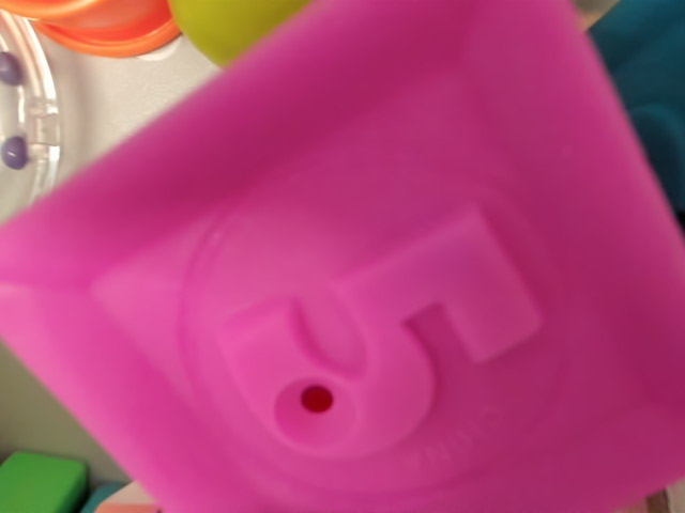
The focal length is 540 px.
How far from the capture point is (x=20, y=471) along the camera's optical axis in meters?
0.150

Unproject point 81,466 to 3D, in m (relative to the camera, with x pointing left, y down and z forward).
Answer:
(0.075, 0.058, 0.152)

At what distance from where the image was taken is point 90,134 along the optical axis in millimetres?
123

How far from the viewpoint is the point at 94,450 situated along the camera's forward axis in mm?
152

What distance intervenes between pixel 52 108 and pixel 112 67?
1.6 centimetres

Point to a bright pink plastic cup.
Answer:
[364, 267]

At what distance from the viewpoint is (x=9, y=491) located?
0.477ft

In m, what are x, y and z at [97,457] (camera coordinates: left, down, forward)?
(0.071, 0.056, 0.153)

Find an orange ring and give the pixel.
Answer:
[107,27]

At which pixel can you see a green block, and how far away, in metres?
(41, 486), 0.147 metres

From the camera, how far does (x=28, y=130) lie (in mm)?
123

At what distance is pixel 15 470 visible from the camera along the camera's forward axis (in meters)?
0.150

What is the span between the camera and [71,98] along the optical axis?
0.396 ft

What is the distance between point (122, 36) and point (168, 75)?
1.6 centimetres

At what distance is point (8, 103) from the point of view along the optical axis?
12.2 centimetres
